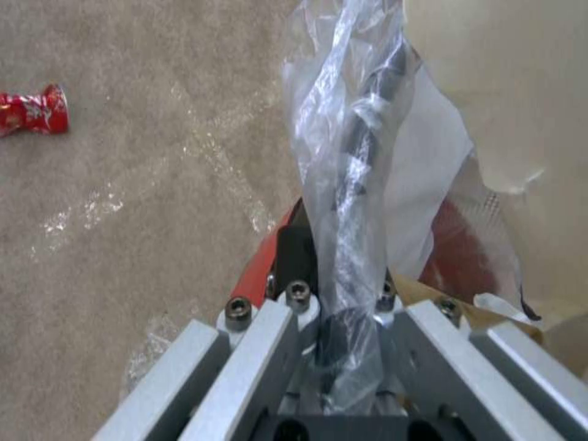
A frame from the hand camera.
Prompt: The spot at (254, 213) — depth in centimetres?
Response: 54.1

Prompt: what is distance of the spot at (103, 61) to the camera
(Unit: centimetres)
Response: 55.8

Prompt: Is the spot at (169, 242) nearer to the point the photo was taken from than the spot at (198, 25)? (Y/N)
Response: Y

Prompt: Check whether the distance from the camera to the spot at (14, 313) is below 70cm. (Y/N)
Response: Y

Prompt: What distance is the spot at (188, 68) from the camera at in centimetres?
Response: 61.6

